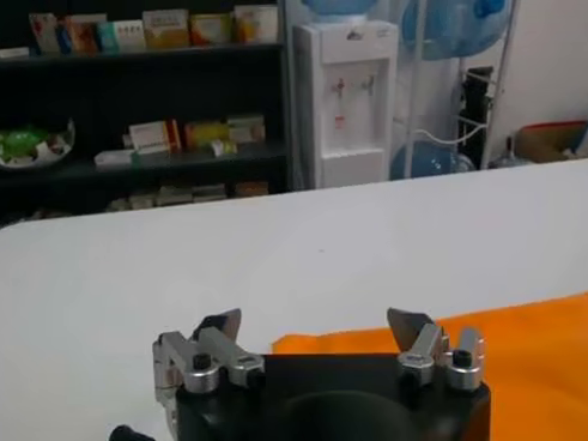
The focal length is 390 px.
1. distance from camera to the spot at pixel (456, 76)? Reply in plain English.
From the viewpoint of this photo, the spot at pixel (456, 76) is 176.8 centimeters away.
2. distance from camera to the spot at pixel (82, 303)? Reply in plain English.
In this image, the depth of the spot at pixel (82, 303) is roughly 31.7 centimeters.
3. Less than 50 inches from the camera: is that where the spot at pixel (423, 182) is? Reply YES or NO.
YES
